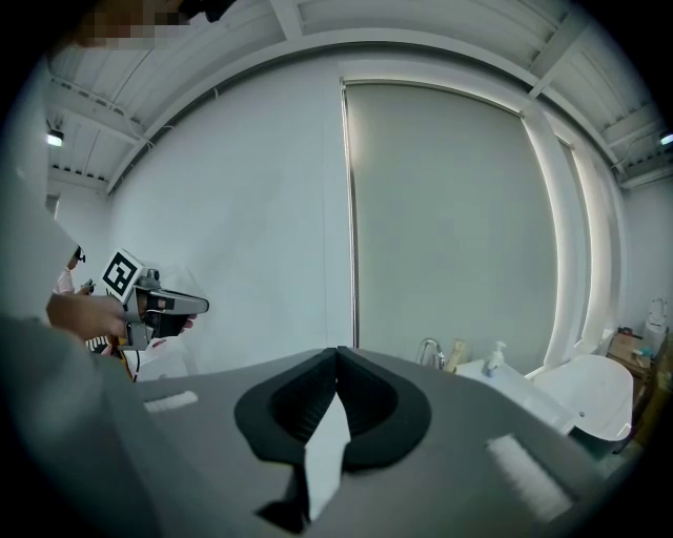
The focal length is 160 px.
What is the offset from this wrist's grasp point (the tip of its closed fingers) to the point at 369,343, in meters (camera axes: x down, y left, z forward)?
(0.299, -0.158, 0.600)

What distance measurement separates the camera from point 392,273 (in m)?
0.693

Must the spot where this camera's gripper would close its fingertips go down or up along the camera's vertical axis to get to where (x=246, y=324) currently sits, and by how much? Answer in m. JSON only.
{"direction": "down", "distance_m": 0.196}

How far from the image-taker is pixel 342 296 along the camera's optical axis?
1.913 ft

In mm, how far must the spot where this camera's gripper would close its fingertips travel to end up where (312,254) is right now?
504

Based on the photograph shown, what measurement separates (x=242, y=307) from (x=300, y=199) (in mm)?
529

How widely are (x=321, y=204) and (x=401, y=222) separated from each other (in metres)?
0.370

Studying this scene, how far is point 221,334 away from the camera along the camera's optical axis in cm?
66.1

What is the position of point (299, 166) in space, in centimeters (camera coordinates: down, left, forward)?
(-43.0, 16.1, 59.1)

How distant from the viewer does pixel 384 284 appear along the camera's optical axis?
698 mm

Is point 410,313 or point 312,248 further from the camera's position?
point 410,313

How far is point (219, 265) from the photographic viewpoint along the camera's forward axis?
25.54 inches

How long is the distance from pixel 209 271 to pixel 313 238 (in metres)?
0.556

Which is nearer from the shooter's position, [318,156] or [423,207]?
[318,156]

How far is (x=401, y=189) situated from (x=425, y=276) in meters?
0.426

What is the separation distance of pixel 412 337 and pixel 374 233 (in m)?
0.524

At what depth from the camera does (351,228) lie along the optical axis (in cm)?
62.0

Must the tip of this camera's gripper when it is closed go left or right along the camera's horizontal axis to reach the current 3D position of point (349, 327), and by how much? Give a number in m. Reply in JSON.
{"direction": "right", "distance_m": 0.053}

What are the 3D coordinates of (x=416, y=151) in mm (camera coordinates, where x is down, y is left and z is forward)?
(-609, -412, 666)

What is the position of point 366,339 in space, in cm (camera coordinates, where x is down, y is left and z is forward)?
(33.5, -13.6, 70.8)

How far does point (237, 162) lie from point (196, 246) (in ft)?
1.577

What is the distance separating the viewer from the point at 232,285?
0.641 meters

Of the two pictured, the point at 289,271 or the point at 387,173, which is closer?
the point at 289,271

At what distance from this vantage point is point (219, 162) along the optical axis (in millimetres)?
645

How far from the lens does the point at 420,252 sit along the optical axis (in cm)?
67.8
